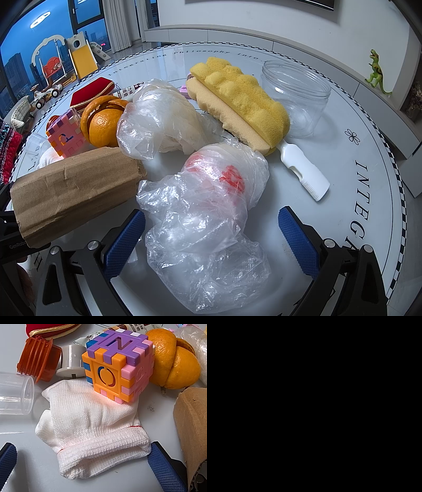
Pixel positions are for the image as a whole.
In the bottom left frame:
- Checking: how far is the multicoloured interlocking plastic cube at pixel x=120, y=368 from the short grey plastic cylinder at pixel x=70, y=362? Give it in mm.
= 52
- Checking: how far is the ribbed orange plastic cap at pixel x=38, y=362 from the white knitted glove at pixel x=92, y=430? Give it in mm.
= 70
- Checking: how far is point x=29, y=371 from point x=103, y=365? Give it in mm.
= 65
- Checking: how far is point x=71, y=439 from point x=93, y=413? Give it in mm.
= 22
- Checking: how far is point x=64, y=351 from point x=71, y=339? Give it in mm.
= 69
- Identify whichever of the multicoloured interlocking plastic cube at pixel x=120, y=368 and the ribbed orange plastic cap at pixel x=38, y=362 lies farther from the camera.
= ribbed orange plastic cap
